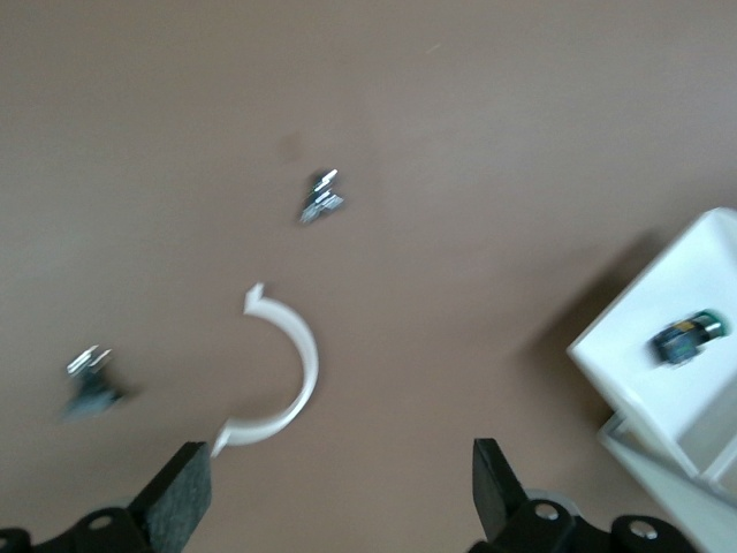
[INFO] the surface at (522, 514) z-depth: 0.105 m
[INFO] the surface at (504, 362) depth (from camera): 0.594 m
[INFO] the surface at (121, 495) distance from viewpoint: 0.521 m
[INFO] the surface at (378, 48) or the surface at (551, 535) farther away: The surface at (378, 48)
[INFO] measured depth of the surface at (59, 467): 0.507 m
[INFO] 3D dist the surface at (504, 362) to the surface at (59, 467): 0.553 m
